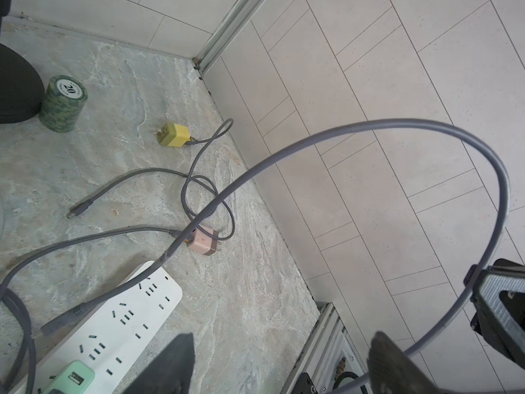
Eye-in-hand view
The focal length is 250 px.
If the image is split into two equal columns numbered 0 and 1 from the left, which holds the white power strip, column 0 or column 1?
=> column 0
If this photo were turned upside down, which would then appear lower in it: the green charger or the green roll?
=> the green roll
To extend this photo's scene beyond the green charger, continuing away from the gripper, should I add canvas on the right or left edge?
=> left
